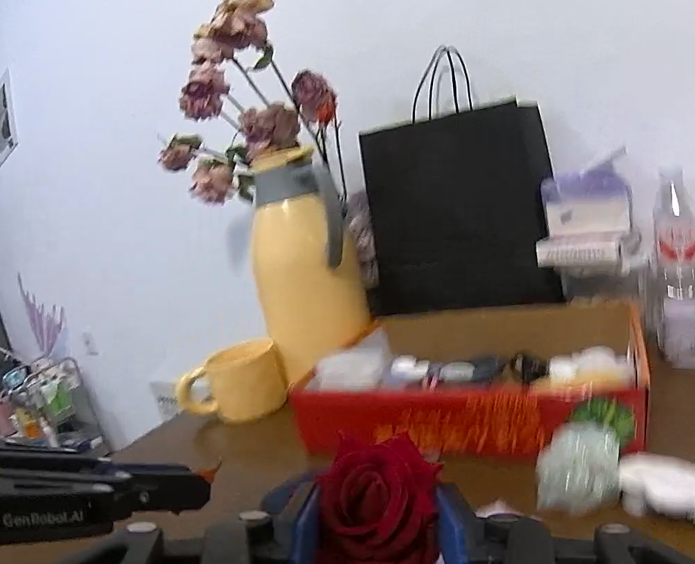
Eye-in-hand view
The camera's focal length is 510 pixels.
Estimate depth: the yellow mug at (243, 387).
The yellow mug at (243, 387) sits about 59.7 cm away.

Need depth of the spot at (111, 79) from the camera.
Close to 121.0 cm.

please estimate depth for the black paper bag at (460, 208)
64.0 cm or so.

